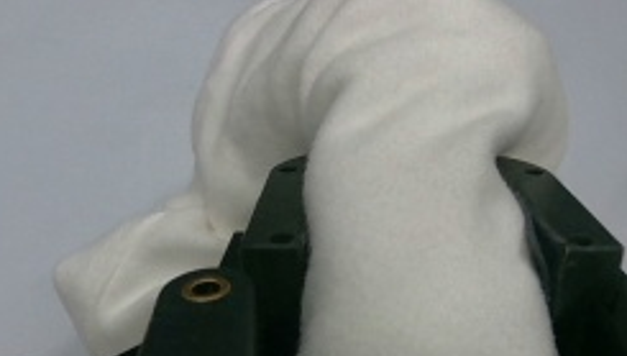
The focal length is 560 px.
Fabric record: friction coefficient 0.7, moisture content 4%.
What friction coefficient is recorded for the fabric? The recorded friction coefficient is 0.7.
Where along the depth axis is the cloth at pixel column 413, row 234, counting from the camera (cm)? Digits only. 7.3
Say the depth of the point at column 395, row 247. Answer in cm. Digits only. 7.2
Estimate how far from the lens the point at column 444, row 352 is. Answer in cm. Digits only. 6.3
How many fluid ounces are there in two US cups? There are 16 US fluid ounces in two US cups.
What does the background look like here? The background is a plain, pale grey-blue surface with nothing else on it.
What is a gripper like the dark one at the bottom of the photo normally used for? It is normally used for grasping and holding objects so they can be picked up or moved.
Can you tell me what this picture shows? A piece of soft white fabric is bunched up between the dark jaws of a gripper, in front of a plain pale background.
